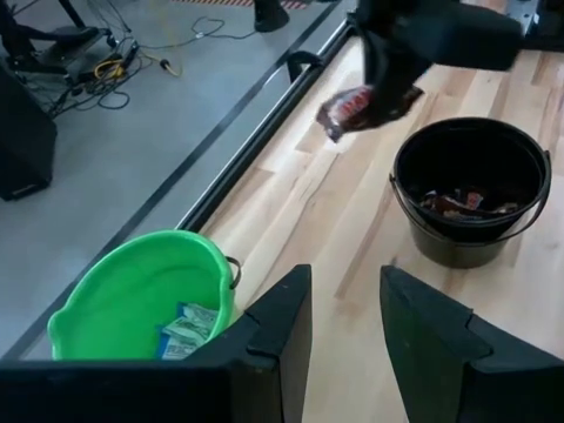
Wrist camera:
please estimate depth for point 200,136 The camera is 2.149 meters from point 200,136.
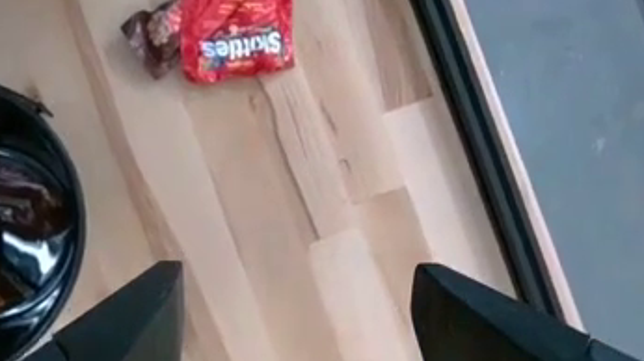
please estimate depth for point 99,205 The camera is 0.385 meters from point 99,205.
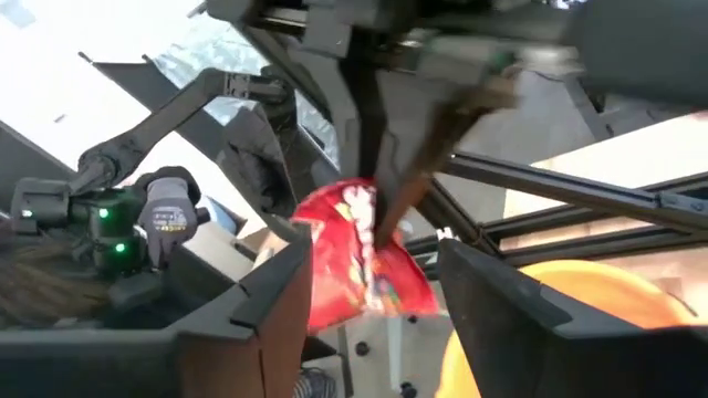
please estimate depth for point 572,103 The camera is 1.546 meters from point 572,103.
